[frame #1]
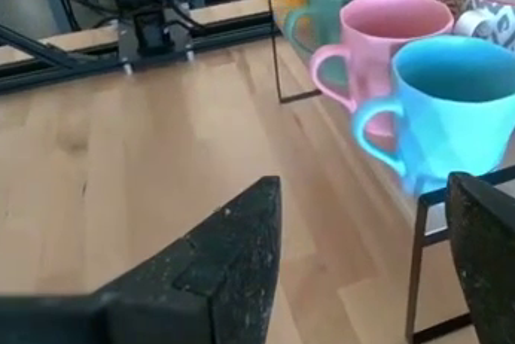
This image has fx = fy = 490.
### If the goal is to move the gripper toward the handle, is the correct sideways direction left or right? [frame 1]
Right.

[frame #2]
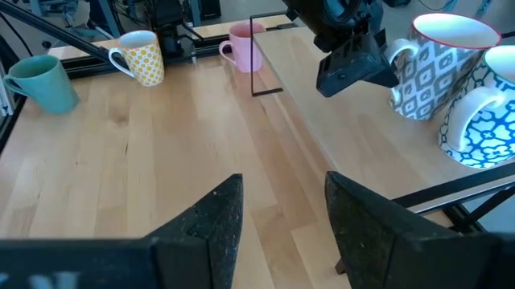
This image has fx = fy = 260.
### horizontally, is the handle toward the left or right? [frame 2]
Right.

